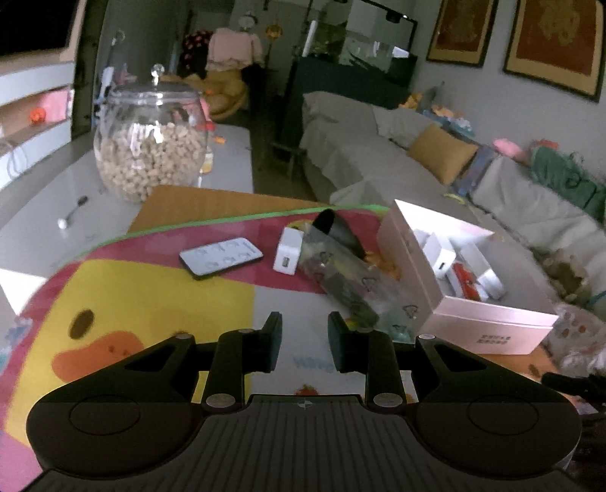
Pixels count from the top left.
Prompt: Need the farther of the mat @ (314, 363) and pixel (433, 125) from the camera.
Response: pixel (433, 125)

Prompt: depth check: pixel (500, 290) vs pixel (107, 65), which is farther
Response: pixel (107, 65)

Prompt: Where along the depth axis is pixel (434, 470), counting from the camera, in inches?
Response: 1.4 inches

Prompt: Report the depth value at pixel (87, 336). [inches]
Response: 6.3 inches

